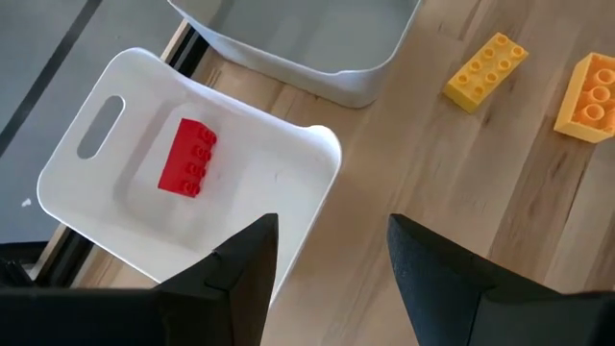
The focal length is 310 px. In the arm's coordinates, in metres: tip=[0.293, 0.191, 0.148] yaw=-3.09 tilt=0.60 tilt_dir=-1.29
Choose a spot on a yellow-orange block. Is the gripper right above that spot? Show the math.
Yellow-orange block: at (501, 56)
Going straight down, the gripper lands at: (351, 242)
Gap right in the image ≈ 0.130 m
Gap up in the image ≈ 0.151 m
Image right, in the arm's axes = (cos(yaw), sin(yaw)) = (cos(-3.09), sin(-3.09)) = (-0.999, -0.052)
Image up, in the arm's axes = (-sin(yaw), cos(yaw)) = (0.052, -0.999)
Move = gap right × image right + gap up × image up = 0.130 × (-0.999, -0.052) + 0.151 × (0.052, -0.999) = (-0.122, -0.158) m
Goal = tip + move = (0.293, 0.191) + (-0.122, -0.158) = (0.171, 0.033) m
Length of the move = √((-0.122)² + (-0.158)²) = 0.200 m
Lined up (within 0.02 m)? 0.200 ≥ 0.02, so no
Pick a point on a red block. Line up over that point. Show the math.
Red block: at (184, 171)
Going straight down, the gripper lands at: (351, 242)
Gap right in the image ≈ -0.137 m
Gap up in the image ≈ 0.059 m
Image right, in the arm's axes = (cos(yaw), sin(yaw)) = (cos(-3.09), sin(-3.09)) = (-0.999, -0.052)
Image up, in the arm's axes = (-sin(yaw), cos(yaw)) = (0.052, -0.999)
Move = gap right × image right + gap up × image up = -0.137 × (-0.999, -0.052) + 0.059 × (0.052, -0.999) = (0.140, -0.052) m
Goal = tip + move = (0.293, 0.191) + (0.140, -0.052) = (0.433, 0.139) m
Length of the move = √(0.140² + (-0.052)²) = 0.149 m
Lined up to begin with (within 0.02 m)? 0.149 ≥ 0.02, so no
